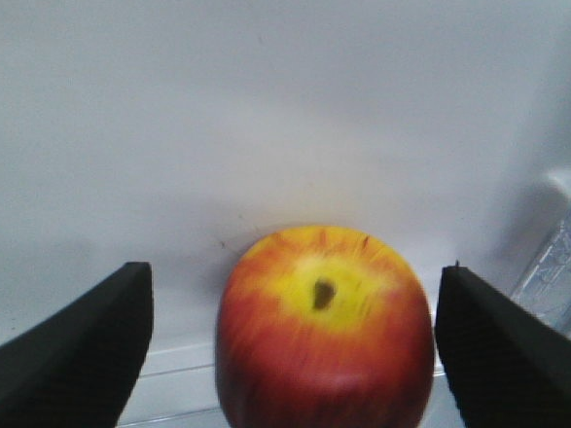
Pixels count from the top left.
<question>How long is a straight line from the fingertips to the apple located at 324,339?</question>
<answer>Approximately 1.3 cm.</answer>
